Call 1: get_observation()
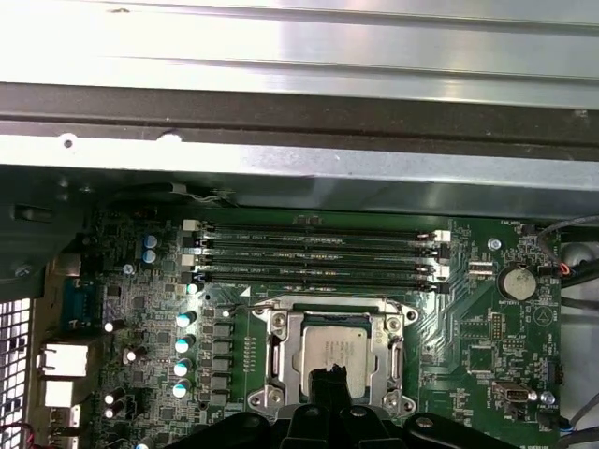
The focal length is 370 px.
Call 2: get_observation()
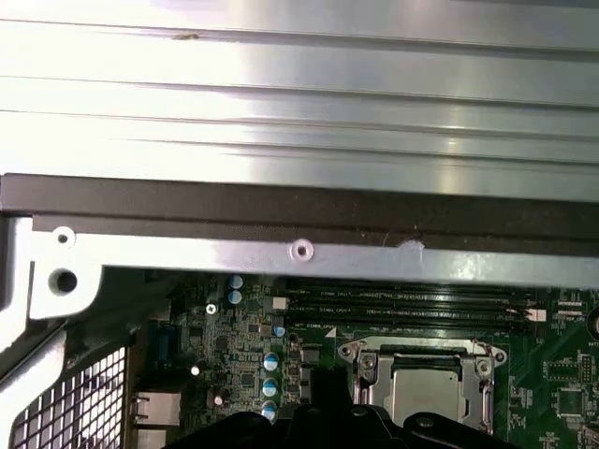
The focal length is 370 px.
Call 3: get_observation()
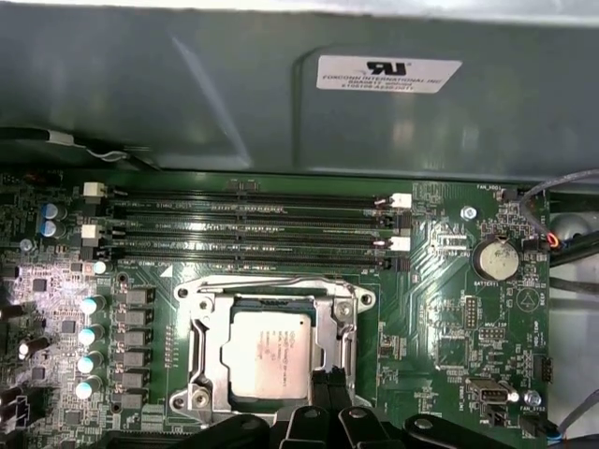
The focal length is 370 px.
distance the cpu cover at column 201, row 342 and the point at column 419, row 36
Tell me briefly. Estimated: 164 millimeters.
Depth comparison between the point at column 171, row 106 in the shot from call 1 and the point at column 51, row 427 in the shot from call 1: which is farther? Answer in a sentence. The point at column 51, row 427 in the shot from call 1 is more distant.
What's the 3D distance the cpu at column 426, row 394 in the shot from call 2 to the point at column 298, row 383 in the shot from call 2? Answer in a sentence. I get 75 millimeters.
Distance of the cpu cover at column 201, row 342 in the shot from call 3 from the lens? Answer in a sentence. Its depth is about 184 millimeters.
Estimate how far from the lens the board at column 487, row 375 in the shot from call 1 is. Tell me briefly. About 229 millimeters.
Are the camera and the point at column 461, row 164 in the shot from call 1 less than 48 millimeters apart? no
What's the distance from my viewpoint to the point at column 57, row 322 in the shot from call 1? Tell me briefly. Around 211 millimeters.
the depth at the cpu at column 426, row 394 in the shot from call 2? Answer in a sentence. That's 215 millimeters.
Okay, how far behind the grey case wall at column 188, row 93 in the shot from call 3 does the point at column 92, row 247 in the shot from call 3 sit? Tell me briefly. Around 72 millimeters deeper.
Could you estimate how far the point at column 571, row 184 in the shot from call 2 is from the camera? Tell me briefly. Depth: 250 millimeters.
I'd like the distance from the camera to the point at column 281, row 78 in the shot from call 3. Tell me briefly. Maybe 88 millimeters.
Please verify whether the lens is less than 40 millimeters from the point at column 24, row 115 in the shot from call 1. no
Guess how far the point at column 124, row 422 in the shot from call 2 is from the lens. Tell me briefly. Approximately 185 millimeters.
